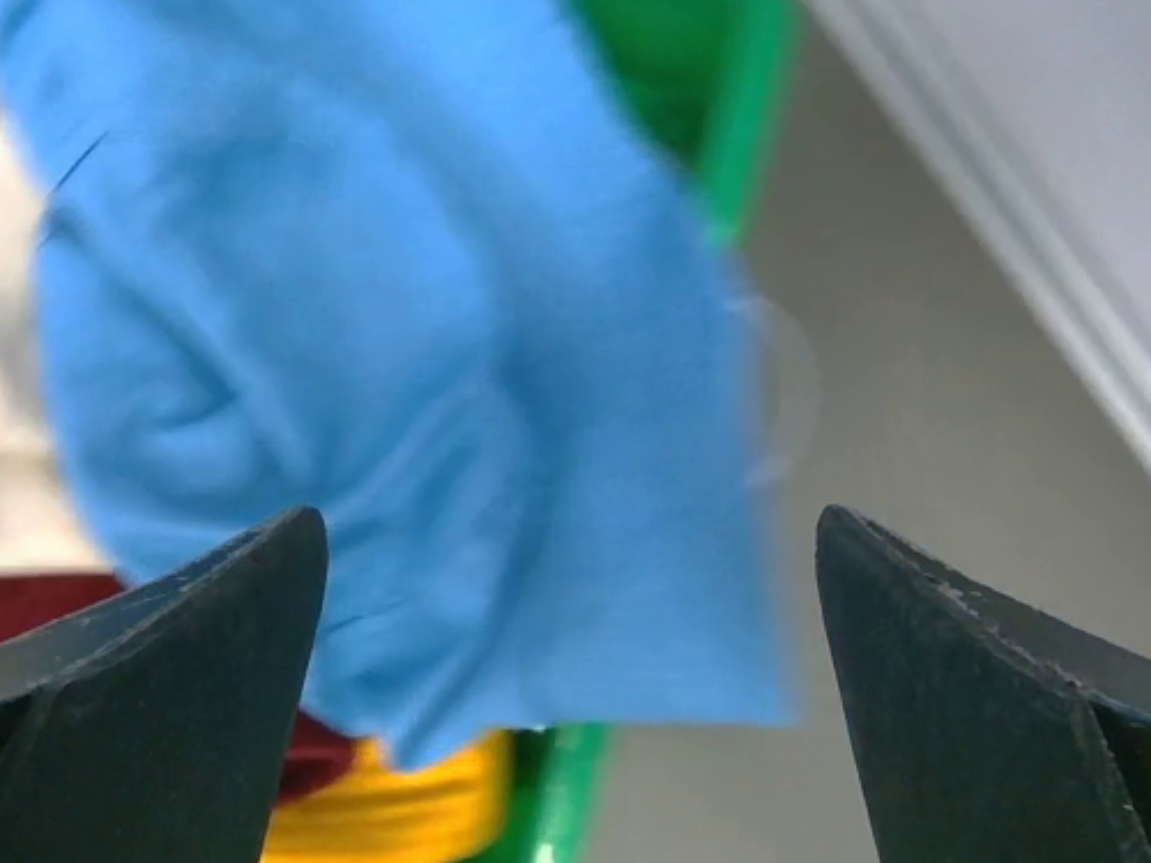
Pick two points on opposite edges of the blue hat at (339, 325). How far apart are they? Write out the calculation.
Physical size: about 14.7 cm
Edges: (45, 389), (714, 246)
Size in pixels = sqrt((714 - 45)^2 + (389 - 246)^2) = 684 px
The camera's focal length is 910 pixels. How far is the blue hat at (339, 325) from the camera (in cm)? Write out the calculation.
Distance from the camera = focal length * physical size / size in pixels = 910 * 14.7 / 684 = 19.6 cm
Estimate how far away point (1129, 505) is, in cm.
27.6
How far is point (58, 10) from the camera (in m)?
0.172
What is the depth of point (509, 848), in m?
0.215
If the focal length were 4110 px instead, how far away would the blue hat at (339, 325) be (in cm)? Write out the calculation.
Distance from the camera = focal length * physical size / size in pixels = 4110 * 14.7 / 684 = 88.3 cm
